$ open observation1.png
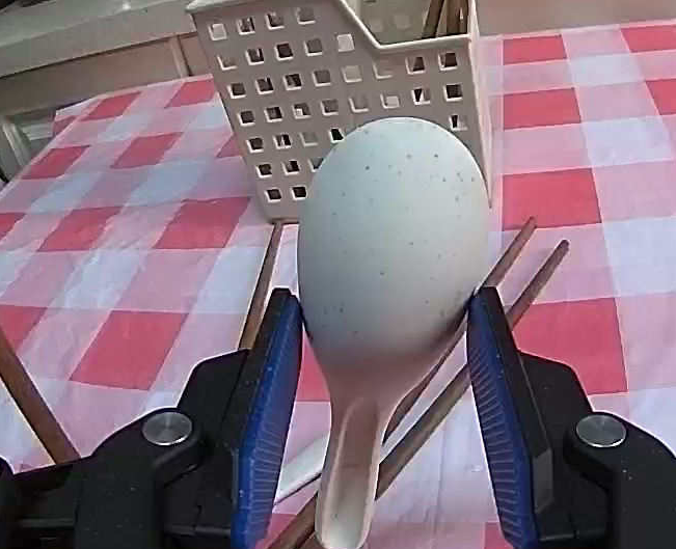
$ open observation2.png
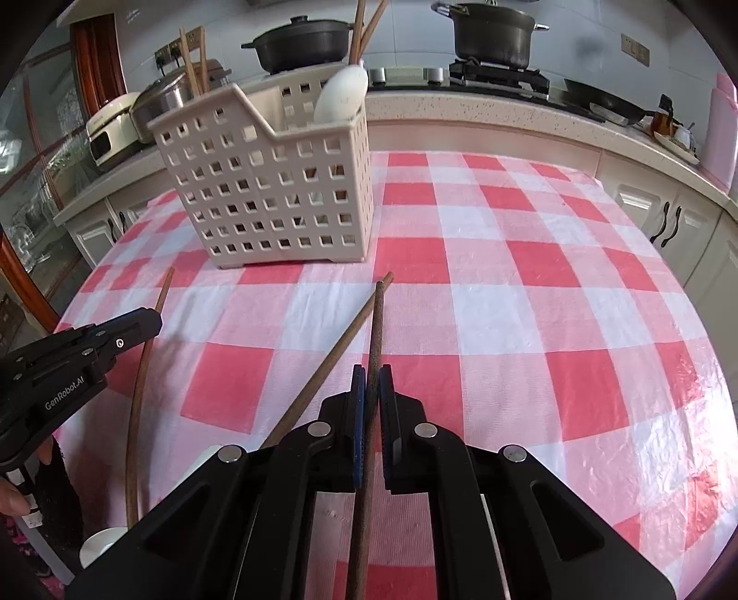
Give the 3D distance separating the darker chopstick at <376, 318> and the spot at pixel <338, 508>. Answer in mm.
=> roughly 109 mm
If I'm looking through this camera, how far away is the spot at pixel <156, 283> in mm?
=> 234 mm, roughly.
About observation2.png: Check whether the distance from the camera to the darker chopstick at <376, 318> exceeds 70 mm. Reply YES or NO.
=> YES.
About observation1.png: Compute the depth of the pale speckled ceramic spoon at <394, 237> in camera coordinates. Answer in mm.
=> The camera is 108 mm from the pale speckled ceramic spoon at <394, 237>.
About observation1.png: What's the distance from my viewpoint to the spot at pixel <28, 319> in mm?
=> 385 mm, roughly.
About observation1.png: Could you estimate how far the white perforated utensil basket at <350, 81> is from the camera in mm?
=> Depth: 321 mm.
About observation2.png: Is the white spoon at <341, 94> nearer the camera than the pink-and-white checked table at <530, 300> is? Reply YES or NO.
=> YES.
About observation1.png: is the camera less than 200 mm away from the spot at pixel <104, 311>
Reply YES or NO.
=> NO.
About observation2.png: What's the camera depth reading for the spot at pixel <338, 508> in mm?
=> The spot at pixel <338, 508> sits about 106 mm away.
